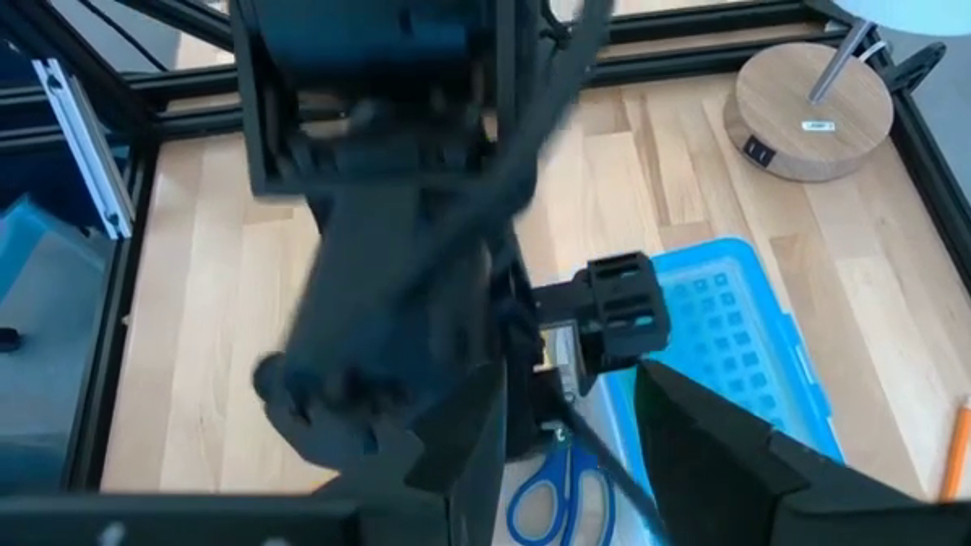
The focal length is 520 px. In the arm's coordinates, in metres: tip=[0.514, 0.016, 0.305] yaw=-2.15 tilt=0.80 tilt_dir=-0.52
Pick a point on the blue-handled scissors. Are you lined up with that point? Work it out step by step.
Blue-handled scissors: at (572, 462)
Spot straight below the gripper: (557, 490)
Gap right in the image ≈ 0.012 m
Gap up in the image ≈ 0.021 m
Image right, in the arm's axes = (cos(yaw), sin(yaw)) = (cos(-2.15), sin(-2.15)) = (-0.547, -0.837)
Image up, in the arm's axes = (-sin(yaw), cos(yaw)) = (0.837, -0.547)
Move = gap right × image right + gap up × image up = 0.012 × (-0.547, -0.837) + 0.021 × (0.837, -0.547) = (0.011, -0.022) m
Goal = tip + move = (0.514, 0.016) + (0.011, -0.022) = (0.525, -0.006) m
Distance to move = √(0.011² + (-0.022)²) = 0.025 m
Lined up (within 0.02 m)? 0.025 ≥ 0.02, so no
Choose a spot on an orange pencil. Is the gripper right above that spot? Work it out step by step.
Orange pencil: at (965, 413)
Spot straight below the gripper: (557, 490)
Gap right in the image ≈ 0.313 m
Gap up in the image ≈ 0.054 m
Image right, in the arm's axes = (cos(yaw), sin(yaw)) = (cos(-2.15), sin(-2.15)) = (-0.547, -0.837)
Image up, in the arm's axes = (-sin(yaw), cos(yaw)) = (0.837, -0.547)
Move = gap right × image right + gap up × image up = 0.313 × (-0.547, -0.837) + 0.054 × (0.837, -0.547) = (-0.126, -0.292) m
Goal = tip + move = (0.514, 0.016) + (-0.126, -0.292) = (0.388, -0.276) m
Distance to move = √((-0.126)² + (-0.292)²) = 0.318 m
Lined up (within 0.02 m)? 0.318 ≥ 0.02, so no
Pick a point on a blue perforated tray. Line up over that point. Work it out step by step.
Blue perforated tray: at (734, 346)
Spot straight below the gripper: (557, 490)
Gap right in the image ≈ 0.142 m
Gap up in the image ≈ 0.105 m
Image right, in the arm's axes = (cos(yaw), sin(yaw)) = (cos(-2.15), sin(-2.15)) = (-0.547, -0.837)
Image up, in the arm's axes = (-sin(yaw), cos(yaw)) = (0.837, -0.547)
Move = gap right × image right + gap up × image up = 0.142 × (-0.547, -0.837) + 0.105 × (0.837, -0.547) = (0.010, -0.176) m
Goal = tip + move = (0.514, 0.016) + (0.010, -0.176) = (0.524, -0.160) m
Distance to move = √(0.010² + (-0.176)²) = 0.176 m
Already lined up (within 0.02 m)? 0.176 ≥ 0.02, so no
